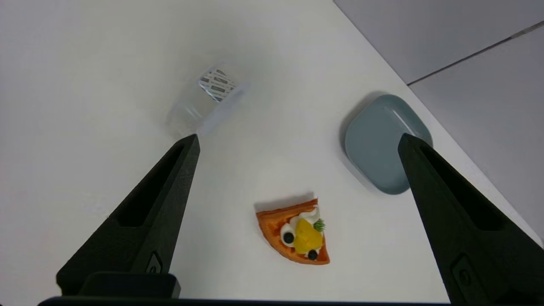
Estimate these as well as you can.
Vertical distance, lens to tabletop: 371 millimetres.
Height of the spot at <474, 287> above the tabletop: 314 millimetres.
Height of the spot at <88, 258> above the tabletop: 296 millimetres.
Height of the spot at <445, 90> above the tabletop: 52 millimetres.
